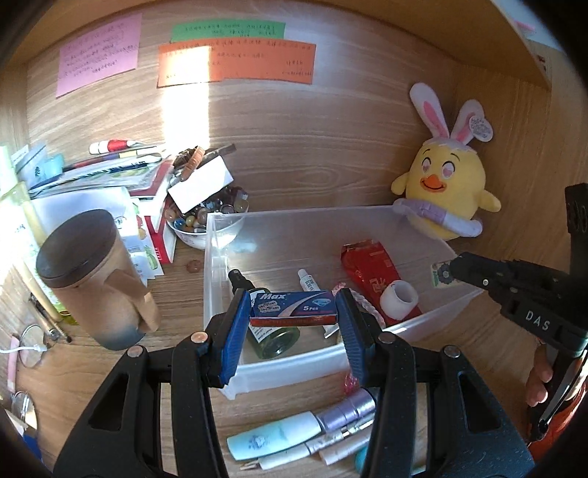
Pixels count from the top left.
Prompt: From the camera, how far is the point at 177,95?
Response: 219 millimeters

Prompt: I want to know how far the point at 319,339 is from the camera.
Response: 201 millimeters

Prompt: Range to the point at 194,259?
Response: 271 millimeters

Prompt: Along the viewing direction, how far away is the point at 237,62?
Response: 217 millimeters

